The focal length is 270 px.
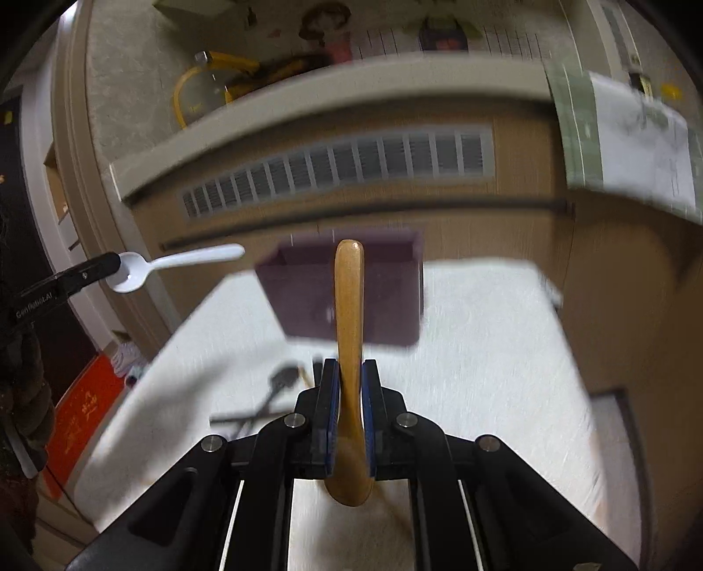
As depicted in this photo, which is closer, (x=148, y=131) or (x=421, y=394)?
(x=421, y=394)

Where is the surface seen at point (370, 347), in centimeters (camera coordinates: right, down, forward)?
(2.3, 5.7, 30.7)

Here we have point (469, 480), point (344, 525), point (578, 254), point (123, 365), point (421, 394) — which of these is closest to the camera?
point (469, 480)

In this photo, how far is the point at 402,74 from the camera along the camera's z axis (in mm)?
254

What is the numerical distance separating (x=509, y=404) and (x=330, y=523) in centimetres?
18.8

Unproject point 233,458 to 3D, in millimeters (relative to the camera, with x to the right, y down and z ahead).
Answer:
(-33, 46, 62)

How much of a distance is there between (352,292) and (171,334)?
0.750 metres

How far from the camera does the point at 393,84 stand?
0.266 meters

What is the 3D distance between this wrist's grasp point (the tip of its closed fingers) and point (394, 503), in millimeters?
129

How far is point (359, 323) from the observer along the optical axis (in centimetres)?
10.6

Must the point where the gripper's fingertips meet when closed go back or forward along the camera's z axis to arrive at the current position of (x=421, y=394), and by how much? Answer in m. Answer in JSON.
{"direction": "forward", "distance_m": 0.113}

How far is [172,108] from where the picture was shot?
0.542 metres

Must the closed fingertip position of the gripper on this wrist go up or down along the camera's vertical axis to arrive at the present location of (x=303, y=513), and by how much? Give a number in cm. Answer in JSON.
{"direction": "down", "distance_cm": 13.6}

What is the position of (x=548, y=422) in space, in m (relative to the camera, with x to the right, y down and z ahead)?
(0.179, 0.113, 0.176)

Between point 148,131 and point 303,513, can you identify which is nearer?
point 303,513

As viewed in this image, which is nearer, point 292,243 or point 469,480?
point 469,480

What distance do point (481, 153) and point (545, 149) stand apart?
0.353 ft

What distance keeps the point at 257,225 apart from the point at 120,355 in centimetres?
146.1

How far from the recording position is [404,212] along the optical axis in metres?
0.397

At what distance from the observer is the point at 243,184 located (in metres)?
0.418

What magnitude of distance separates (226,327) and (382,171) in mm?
336

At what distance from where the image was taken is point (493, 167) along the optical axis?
31.6 centimetres

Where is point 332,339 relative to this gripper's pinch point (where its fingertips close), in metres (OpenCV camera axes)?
(-0.022, 0.013, 0.189)

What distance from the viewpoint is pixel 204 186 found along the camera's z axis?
43.3 centimetres

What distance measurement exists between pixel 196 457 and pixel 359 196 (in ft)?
1.303

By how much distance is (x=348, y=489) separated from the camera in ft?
0.327

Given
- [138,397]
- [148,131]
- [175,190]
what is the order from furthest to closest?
[148,131] > [175,190] > [138,397]
